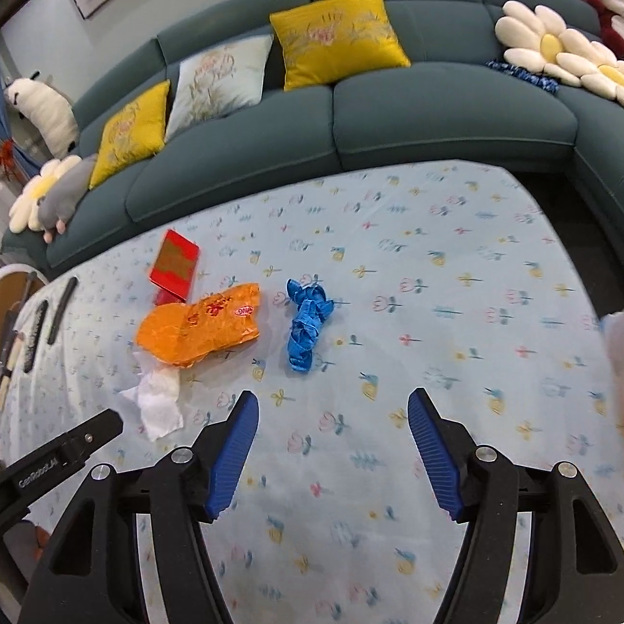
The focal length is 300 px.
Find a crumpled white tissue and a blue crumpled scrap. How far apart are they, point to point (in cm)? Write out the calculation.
Crumpled white tissue: at (156, 401), depth ≈ 24.0 cm
Blue crumpled scrap: at (306, 324), depth ≈ 24.4 cm
Offset in the image plane ≈ 16.3 cm
Depth offset = 24.4 - 24.0 = 0.4 cm
Distance = √(offset in the image plane² + depth offset²) = √(16.3² + 0.4²) = 16.3 cm
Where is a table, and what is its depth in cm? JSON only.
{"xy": [427, 239], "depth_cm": 27.8}
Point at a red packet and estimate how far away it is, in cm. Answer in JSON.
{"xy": [174, 261], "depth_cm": 31.6}
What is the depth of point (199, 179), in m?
0.699
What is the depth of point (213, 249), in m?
0.353
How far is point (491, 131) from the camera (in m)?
0.549
